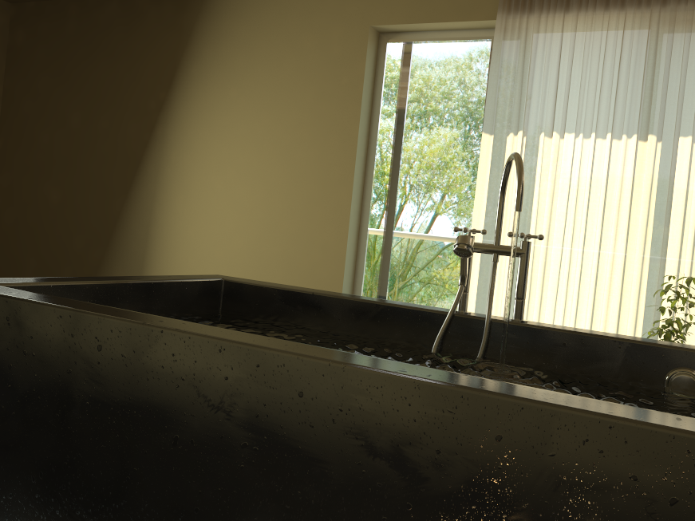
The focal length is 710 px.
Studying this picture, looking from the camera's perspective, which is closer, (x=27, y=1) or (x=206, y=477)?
(x=206, y=477)

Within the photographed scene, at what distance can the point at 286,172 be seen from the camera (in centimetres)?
489

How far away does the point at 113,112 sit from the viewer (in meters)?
5.63

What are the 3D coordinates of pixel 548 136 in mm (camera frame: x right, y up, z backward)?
(1156, 711, -4049)

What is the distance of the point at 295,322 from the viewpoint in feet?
7.46

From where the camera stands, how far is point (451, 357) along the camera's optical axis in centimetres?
194

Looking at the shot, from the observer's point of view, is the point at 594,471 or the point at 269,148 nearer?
the point at 594,471

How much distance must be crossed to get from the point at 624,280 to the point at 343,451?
3.15m

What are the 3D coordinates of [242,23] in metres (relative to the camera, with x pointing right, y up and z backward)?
(-0.77, 1.72, -5.07)

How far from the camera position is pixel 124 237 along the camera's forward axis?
556 cm

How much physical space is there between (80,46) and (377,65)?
8.78ft

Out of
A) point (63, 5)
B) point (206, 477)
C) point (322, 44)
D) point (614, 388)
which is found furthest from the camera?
point (63, 5)

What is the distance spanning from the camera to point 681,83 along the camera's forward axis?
147 inches

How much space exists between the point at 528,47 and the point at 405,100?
90 centimetres

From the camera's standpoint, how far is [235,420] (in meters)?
1.19

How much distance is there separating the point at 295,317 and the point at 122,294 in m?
0.55

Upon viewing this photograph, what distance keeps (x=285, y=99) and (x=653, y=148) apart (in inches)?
94.9

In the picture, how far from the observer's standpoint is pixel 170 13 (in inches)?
212

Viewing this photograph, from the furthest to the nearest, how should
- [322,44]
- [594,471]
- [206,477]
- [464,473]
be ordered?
1. [322,44]
2. [206,477]
3. [464,473]
4. [594,471]

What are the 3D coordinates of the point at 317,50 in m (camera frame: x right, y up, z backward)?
(-0.21, 1.44, -4.79)

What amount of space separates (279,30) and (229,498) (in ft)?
13.9

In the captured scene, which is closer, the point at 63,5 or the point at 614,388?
the point at 614,388

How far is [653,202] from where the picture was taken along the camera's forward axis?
3.80 metres
